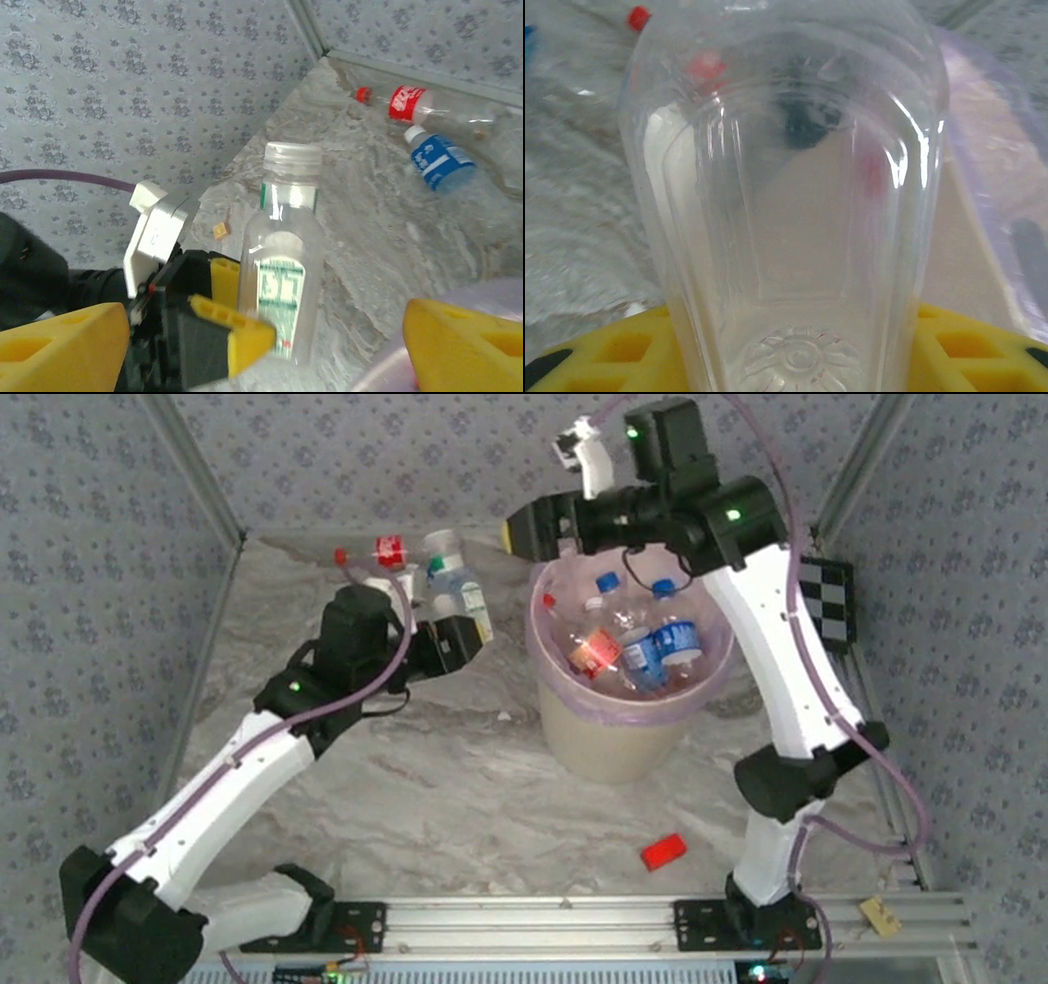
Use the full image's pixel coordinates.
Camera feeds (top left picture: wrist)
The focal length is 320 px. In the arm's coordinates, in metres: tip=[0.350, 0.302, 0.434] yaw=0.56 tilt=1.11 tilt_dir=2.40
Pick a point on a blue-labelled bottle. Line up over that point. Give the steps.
Blue-labelled bottle: pixel (441, 160)
Where the gripper would land: (427, 388)
Offset right in the picture ~ 0.104 m
Offset up in the picture ~ 0.271 m
Picture right, in the arm's axes = (cos(yaw), sin(yaw)) = (cos(0.56), sin(0.56)) = (0.847, 0.531)
Picture up, in the arm's axes = (-sin(yaw), cos(yaw)) = (-0.531, 0.847)
Move = offset right * picture right + offset up * picture up = 0.104 * (0.847, 0.531) + 0.271 * (-0.531, 0.847) = (-0.056, 0.285) m
Goal = tip + move = (0.350, 0.302) + (-0.056, 0.285) = (0.294, 0.587) m
Distance to move = sqrt((-0.056)**2 + 0.285**2) = 0.290 m
Lined up already (within 0.02 m)? 0.290 >= 0.02, so no
